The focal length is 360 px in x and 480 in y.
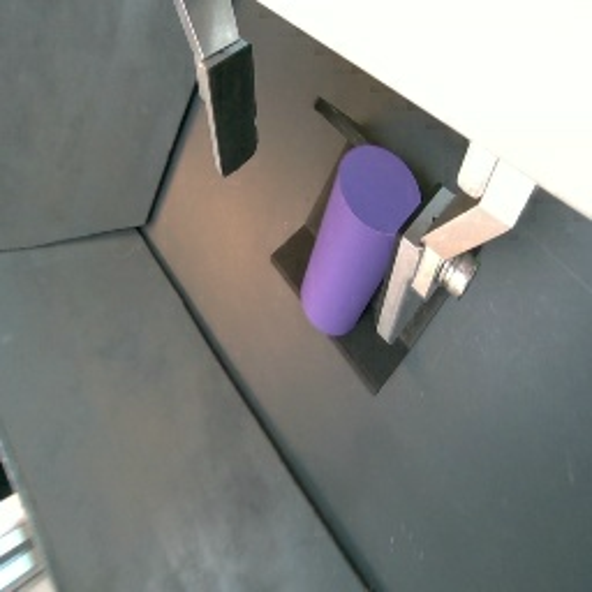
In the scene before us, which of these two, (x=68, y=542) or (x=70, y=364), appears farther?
(x=70, y=364)

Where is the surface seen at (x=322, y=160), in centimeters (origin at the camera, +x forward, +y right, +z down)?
(31.2, 2.9, -8.8)

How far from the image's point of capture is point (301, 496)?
0.339 m

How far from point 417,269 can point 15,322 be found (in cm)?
44.9

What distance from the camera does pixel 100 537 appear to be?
0.327 meters

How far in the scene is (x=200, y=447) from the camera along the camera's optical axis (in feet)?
1.158

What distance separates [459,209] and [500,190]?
1.4 centimetres

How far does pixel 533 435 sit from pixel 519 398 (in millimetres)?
21

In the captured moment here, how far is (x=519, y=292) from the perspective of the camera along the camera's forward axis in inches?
9.65

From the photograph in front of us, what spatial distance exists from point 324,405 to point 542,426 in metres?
0.165

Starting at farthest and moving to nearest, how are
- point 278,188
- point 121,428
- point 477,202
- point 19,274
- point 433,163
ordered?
1. point 19,274
2. point 121,428
3. point 278,188
4. point 433,163
5. point 477,202

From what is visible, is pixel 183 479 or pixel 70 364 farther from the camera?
pixel 70 364

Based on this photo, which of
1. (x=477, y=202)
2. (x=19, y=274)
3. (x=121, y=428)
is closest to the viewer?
(x=477, y=202)

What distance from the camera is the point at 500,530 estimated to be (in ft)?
0.864

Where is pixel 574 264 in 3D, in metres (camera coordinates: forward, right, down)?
(0.228, 0.182, -0.015)

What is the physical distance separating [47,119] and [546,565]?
530 mm

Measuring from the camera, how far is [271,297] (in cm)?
35.2

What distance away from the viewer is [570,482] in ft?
0.785

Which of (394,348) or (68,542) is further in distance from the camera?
(68,542)

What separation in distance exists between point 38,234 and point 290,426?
34.4cm

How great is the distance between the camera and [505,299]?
250 mm

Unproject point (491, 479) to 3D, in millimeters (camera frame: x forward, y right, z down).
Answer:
(264, 149, 102)

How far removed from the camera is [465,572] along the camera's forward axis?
0.278 metres
